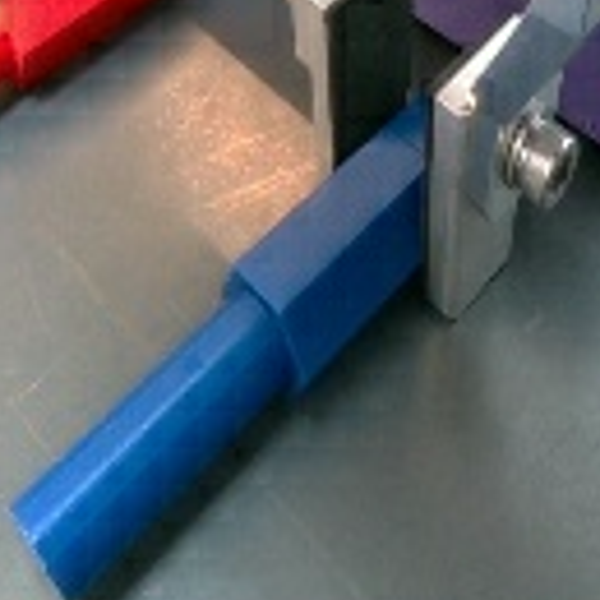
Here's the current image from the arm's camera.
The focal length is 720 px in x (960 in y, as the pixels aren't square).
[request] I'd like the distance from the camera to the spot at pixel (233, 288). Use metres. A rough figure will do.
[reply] 0.14 m or so.
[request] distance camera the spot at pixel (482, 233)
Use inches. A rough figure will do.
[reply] Roughly 5 in from the viewpoint.
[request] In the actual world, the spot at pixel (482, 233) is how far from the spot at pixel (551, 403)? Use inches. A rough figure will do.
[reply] Straight line: 1 in.
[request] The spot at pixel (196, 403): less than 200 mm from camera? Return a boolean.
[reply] True
